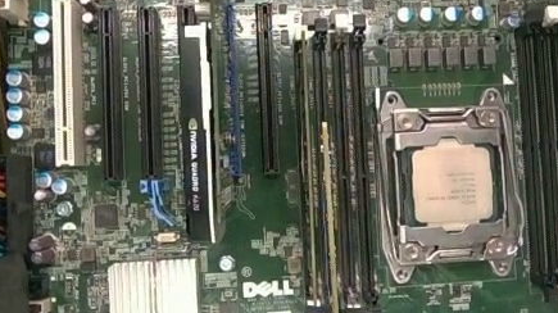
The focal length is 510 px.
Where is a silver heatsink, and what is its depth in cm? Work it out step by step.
Position in the image: (155, 302)
Endpoints: (109, 304), (197, 300)
Size in the image = sqrt((197 - 109)^2 + (304 - 300)^2) = 88 px
Actual size ≈ 4.3 cm
Depth = focal length * actual size / size in the image = 510 * 4.3 / 88 = 24.9 cm
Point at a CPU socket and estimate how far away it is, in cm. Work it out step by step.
Position in the image: (449, 186)
Endpoints: (443, 108), (454, 260)
Size in the image = sqrt((454 - 443)^2 + (260 - 108)^2) = 152 px
Actual size ≈ 8.2 cm
Depth = focal length * actual size / size in the image = 510 * 8.2 / 152 = 27.5 cm
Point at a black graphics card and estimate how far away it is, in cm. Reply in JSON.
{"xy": [199, 130], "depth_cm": 20.1}
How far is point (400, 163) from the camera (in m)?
0.273
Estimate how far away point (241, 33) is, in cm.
27.3
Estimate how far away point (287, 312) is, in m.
0.268
